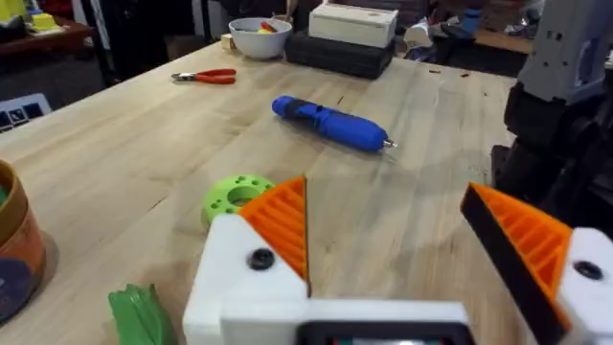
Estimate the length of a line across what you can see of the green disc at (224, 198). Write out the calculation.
Physical size ≈ 8.3 cm
Edges: (202, 214), (257, 176)
Apparent size = √((257 - 202)² + (214 - 176)²) = 67 px
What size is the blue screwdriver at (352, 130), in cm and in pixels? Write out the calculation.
Physical size ≈ 21.9 cm
Edges: (272, 106), (397, 144)
Apparent size = √((397 - 272)² + (144 - 106)²) = 131 px
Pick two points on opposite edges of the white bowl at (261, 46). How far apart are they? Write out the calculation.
Physical size ≈ 12.4 cm
Edges: (233, 38), (285, 38)
Apparent size = 285 - 233 = 52 px
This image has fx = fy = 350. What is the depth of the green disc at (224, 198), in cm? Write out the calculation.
Depth = focal length × physical size / apparent size = 350 × 8.3 / 67 = 43.4 cm
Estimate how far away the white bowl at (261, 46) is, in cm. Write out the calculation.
Depth = focal length × physical size / apparent size = 350 × 12.4 / 52 = 83.5 cm
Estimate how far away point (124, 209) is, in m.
0.41
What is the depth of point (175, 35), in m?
2.55
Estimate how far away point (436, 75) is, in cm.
83.9
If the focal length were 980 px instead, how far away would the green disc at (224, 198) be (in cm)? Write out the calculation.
Depth = focal length × physical size / apparent size = 980 × 8.3 / 67 = 121.4 cm
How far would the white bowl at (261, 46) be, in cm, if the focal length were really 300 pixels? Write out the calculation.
Depth = focal length × physical size / apparent size = 300 × 12.4 / 52 = 71.5 cm
